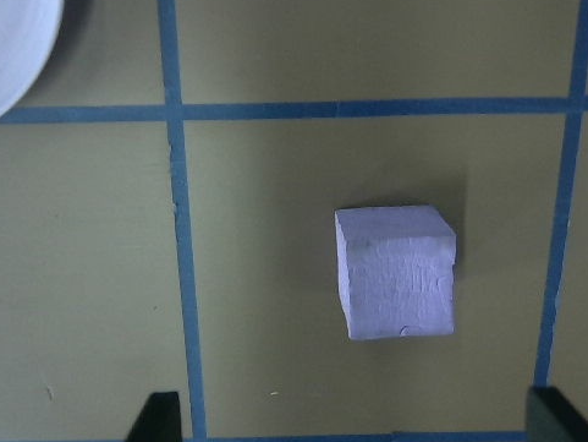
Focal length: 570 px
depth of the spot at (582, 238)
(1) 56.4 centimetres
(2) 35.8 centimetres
2
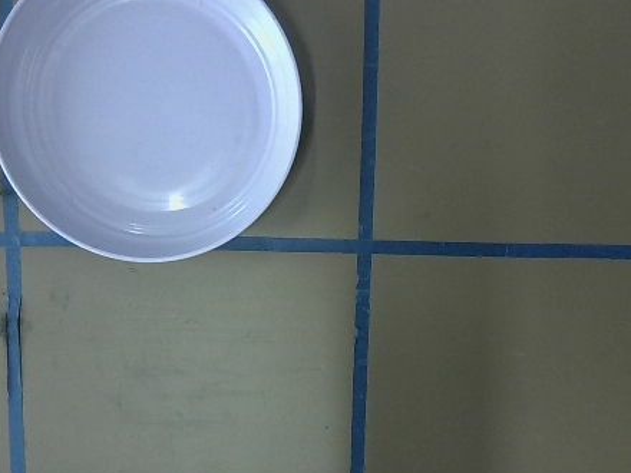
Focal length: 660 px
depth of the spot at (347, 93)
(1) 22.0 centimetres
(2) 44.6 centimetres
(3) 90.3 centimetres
2
